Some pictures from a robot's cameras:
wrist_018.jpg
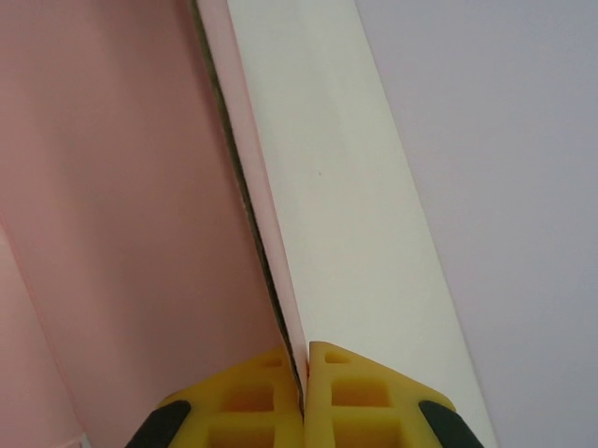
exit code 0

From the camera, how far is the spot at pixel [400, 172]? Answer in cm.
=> About 50.9 centimeters.
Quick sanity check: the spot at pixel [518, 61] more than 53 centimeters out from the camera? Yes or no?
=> no
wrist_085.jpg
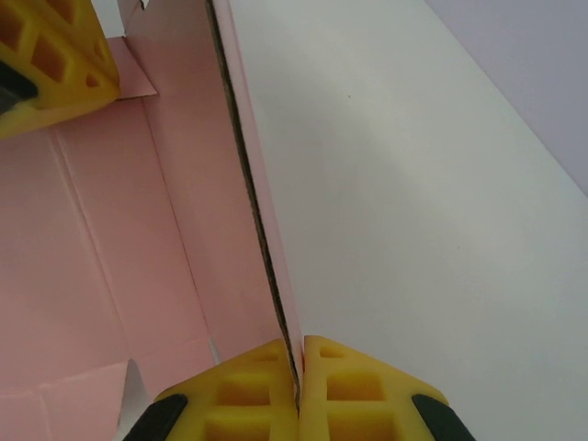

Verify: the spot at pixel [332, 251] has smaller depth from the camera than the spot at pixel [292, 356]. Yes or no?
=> no
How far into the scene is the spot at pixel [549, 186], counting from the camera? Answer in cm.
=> The depth is 41.4 centimeters.
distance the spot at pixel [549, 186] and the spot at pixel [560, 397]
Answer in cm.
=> I get 22.8 centimeters.
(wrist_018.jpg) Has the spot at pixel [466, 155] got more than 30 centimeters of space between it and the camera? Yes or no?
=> yes
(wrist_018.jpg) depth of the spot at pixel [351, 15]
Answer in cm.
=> 51.8 centimeters or so.
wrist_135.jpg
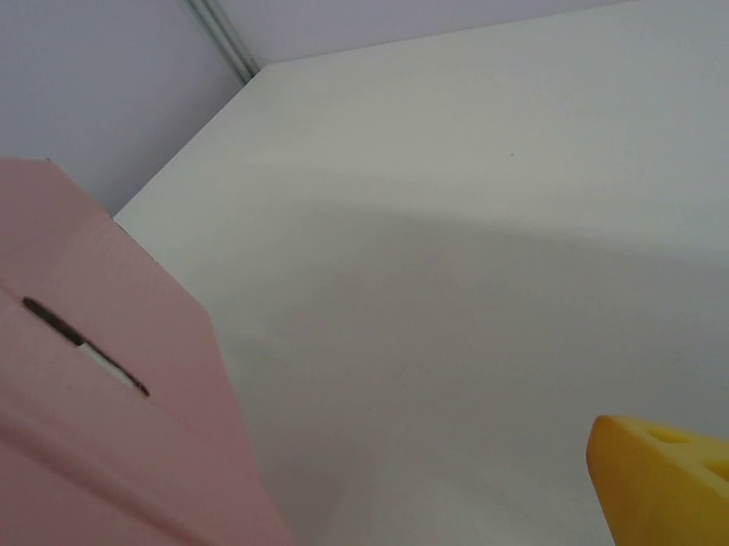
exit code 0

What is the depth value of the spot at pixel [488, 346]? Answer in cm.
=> I'd estimate 25.7 centimeters.
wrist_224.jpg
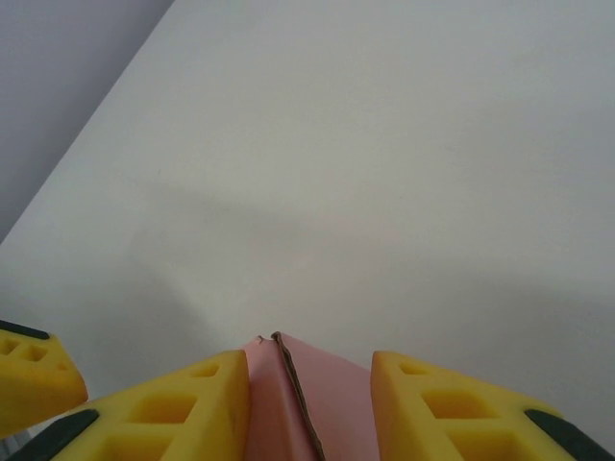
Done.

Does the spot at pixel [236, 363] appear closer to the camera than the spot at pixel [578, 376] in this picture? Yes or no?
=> yes
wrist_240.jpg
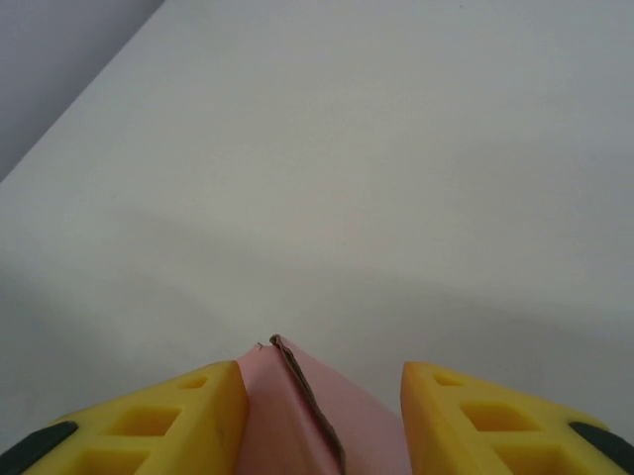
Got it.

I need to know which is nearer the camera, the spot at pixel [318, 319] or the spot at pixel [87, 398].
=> The spot at pixel [318, 319] is the nearer one.
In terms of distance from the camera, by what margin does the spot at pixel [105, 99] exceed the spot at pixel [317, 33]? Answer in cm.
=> 15.8 centimeters.
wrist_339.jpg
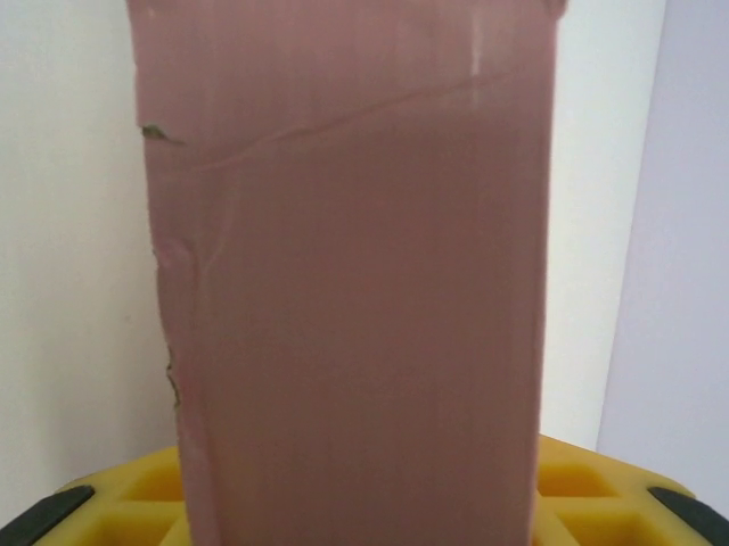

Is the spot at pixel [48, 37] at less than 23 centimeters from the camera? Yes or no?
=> yes
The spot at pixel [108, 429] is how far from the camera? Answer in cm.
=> Around 11.4 centimeters.
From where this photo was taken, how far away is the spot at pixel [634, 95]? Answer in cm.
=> The spot at pixel [634, 95] sits about 36.3 centimeters away.
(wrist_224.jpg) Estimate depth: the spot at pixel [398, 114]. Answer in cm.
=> I'd estimate 24.5 centimeters.
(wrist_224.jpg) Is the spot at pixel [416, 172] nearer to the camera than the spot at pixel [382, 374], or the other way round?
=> The spot at pixel [382, 374] is closest.
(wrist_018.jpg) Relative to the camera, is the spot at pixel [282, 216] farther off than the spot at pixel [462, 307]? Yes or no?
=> no
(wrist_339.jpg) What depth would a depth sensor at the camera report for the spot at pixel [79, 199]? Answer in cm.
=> Maybe 10.1 centimeters.
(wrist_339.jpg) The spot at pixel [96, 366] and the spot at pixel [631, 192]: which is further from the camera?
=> The spot at pixel [631, 192] sits farther back.
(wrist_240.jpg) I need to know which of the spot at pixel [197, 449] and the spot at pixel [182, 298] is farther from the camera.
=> The spot at pixel [182, 298] sits farther back.
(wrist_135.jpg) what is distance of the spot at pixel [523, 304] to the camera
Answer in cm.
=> About 26.4 centimeters from the camera.
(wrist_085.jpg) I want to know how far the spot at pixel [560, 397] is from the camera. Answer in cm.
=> 31.2 centimeters or so.
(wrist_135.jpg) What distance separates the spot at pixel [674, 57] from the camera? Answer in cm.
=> About 34.0 centimeters.
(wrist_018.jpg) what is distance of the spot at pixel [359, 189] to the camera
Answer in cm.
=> 42.2 centimeters, roughly.
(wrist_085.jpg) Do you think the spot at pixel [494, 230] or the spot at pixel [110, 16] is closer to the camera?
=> Closer: the spot at pixel [110, 16]
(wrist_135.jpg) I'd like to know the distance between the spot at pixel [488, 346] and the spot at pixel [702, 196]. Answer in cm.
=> Estimated: 15.3 centimeters.
